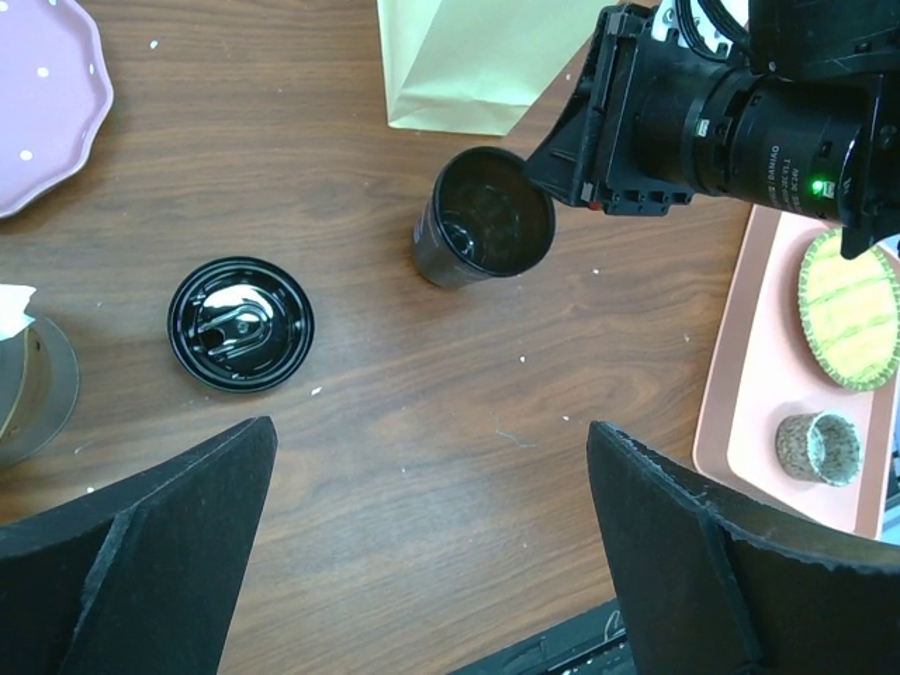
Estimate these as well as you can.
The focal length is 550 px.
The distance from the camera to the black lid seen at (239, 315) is 14.4in.
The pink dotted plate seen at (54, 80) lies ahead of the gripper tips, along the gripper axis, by 11.1in.
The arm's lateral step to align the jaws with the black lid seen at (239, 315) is 5.4in to the left.
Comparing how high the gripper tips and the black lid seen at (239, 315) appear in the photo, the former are lower.
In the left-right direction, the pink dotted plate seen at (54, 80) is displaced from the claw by 9.9in to the left.
